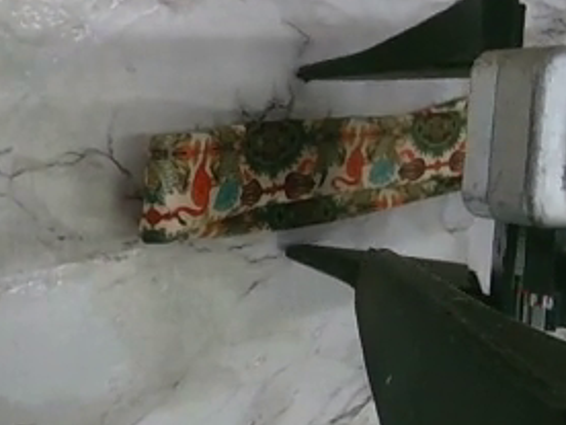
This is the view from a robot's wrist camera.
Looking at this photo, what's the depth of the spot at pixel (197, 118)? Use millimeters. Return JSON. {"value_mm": 319}
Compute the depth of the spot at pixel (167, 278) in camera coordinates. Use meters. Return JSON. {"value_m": 0.320}
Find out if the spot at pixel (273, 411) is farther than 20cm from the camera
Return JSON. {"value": true}
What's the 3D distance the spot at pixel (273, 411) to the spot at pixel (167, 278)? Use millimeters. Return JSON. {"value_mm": 94}
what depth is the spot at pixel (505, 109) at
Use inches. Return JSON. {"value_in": 7.9}
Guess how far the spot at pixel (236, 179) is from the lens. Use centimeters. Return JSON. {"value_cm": 30.6}
